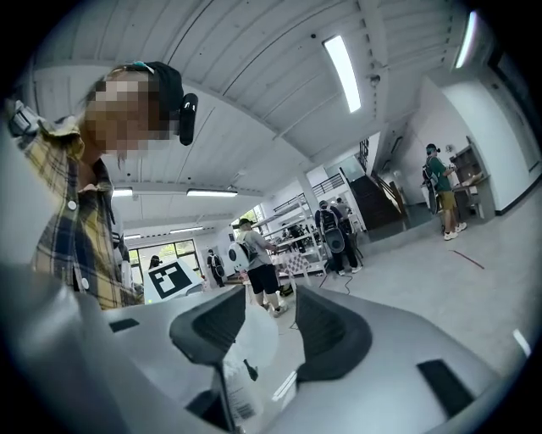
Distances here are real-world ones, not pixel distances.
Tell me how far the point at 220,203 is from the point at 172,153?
240.6cm

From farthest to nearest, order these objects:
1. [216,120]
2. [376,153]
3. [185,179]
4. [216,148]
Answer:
[376,153], [185,179], [216,148], [216,120]

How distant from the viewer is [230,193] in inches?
110.72

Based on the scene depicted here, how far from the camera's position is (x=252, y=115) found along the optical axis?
4.736ft

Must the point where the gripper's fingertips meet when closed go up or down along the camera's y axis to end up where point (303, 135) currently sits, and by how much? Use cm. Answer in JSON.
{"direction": "up", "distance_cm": 178.9}

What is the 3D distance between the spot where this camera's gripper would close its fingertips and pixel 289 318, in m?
1.964

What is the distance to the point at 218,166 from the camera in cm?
230.7

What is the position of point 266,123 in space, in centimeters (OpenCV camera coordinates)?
(-6.4, -152.0, 168.6)

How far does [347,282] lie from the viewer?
1.919 meters

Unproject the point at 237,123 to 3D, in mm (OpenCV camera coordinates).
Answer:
(-474, -1424, 1549)

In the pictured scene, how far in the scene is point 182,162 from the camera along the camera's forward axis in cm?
180.4

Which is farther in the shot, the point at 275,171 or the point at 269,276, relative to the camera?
the point at 275,171

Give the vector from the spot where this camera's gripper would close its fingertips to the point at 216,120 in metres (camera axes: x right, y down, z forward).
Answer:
(-0.716, -1.408, 1.269)

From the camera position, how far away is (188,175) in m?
2.181

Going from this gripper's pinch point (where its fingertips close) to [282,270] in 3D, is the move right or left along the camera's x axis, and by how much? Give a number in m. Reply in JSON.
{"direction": "right", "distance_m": 0.198}

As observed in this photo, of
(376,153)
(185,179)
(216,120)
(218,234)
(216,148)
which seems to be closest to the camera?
(216,120)

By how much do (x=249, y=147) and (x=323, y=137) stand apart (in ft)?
5.459

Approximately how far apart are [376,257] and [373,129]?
2915 mm

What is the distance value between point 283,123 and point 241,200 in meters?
2.936

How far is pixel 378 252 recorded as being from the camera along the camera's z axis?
2.429m

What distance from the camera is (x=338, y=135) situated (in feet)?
8.042

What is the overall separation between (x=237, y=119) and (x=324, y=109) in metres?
1.488

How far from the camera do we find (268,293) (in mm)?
1809

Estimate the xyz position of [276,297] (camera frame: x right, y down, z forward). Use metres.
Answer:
(0.092, 1.164, 1.805)

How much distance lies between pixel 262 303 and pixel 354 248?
210.3 cm

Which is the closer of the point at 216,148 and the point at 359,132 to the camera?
the point at 216,148

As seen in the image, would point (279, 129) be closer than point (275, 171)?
Yes
